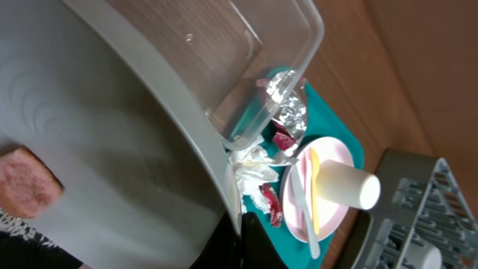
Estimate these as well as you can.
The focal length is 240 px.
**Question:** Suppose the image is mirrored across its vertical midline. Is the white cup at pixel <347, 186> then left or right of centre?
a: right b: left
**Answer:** b

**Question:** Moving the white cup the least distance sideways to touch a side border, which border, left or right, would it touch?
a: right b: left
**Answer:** a

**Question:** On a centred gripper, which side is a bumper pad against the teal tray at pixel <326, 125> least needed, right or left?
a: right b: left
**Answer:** b

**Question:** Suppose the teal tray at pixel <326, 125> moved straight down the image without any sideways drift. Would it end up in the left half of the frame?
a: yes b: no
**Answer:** b

